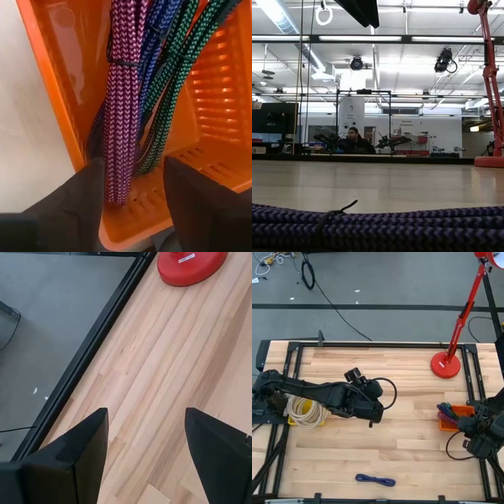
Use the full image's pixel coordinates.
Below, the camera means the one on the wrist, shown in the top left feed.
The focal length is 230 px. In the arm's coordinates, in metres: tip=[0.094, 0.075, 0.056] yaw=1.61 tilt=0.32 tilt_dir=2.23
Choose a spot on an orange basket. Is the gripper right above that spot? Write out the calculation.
Orange basket: at (227, 83)
Spot straight below the gripper: (126, 158)
Error right in the picture ≈ 0.075 m
Error up in the picture ≈ 0.040 m
Picture right, in the arm's axes = (cos(yaw), sin(yaw)) = (cos(1.61), sin(1.61)) = (-0.039, 0.999)
Picture up, in the arm's axes = (-sin(yaw), cos(yaw)) = (-0.999, -0.039)
Move = error right × picture right + error up × picture up = 0.075 × (-0.039, 0.999) + 0.040 × (-0.999, -0.039) = (-0.043, 0.073) m
Target = tip + move = (0.094, 0.075) + (-0.043, 0.073) = (0.051, 0.148) m
Length of the move = √((-0.043)² + 0.073²) = 0.085 m
Lined up (within 0.02 m)? 0.085 ≥ 0.02, so no
